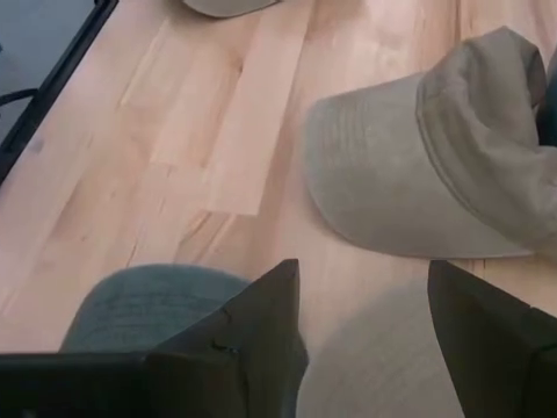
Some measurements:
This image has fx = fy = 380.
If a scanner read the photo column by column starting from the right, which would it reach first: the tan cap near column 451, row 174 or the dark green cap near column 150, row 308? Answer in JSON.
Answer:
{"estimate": "the tan cap"}
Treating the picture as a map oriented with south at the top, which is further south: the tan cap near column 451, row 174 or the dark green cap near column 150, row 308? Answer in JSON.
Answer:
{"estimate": "the tan cap"}
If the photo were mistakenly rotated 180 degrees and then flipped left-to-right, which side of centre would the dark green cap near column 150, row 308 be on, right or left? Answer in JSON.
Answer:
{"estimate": "left"}
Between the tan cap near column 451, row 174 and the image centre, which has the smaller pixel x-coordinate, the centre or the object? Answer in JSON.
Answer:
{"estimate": "the centre"}
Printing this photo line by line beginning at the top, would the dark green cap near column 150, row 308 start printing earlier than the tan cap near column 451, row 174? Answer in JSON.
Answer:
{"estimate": "no"}
